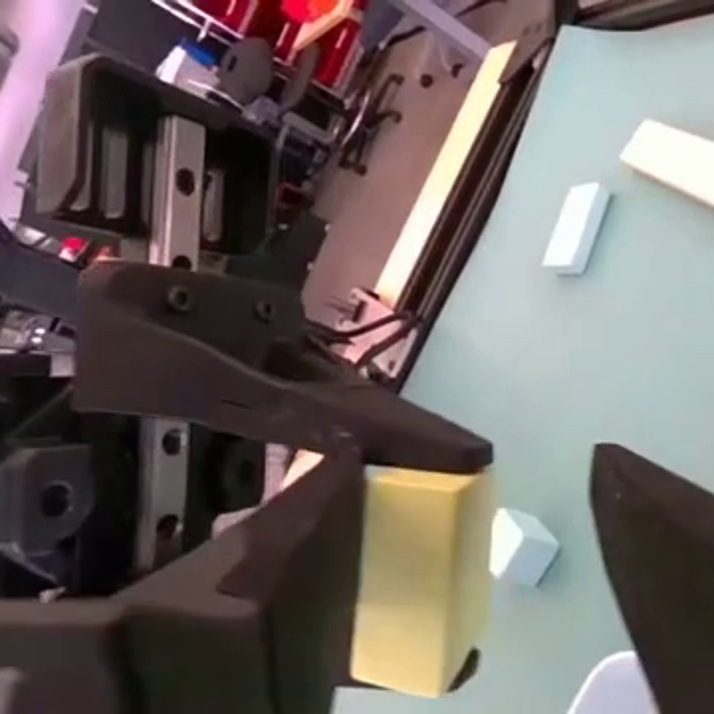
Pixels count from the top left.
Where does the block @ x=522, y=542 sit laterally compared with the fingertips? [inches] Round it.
right by 2
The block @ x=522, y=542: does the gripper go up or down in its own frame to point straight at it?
down
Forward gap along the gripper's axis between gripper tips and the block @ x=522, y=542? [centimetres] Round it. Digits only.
20
